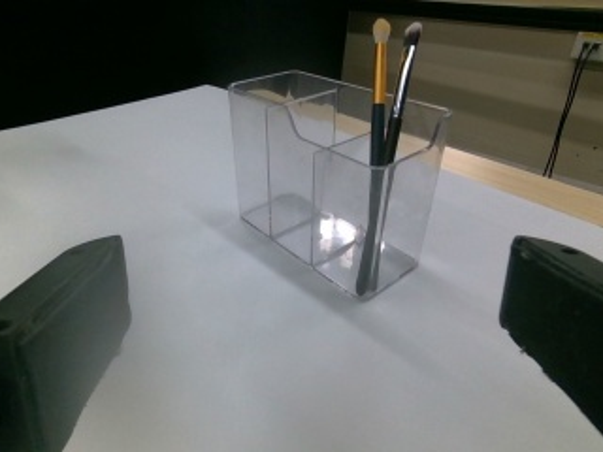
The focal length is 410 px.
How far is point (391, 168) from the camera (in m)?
0.191
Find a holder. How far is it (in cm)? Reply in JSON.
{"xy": [342, 209], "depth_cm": 21.6}
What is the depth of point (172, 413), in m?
0.179
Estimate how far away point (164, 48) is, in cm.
113.9
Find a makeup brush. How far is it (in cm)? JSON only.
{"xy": [413, 31], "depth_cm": 22.2}
